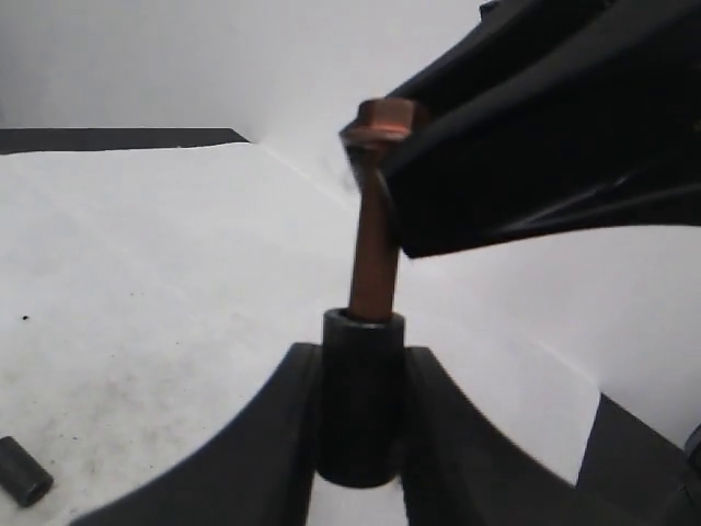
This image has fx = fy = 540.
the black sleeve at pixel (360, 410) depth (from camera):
10.7 cm.
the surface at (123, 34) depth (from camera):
88.6 cm.
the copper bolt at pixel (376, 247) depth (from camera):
11.0 cm.
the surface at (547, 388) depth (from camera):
61.4 cm.
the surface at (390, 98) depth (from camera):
11.2 cm.
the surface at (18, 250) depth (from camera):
43.2 cm.
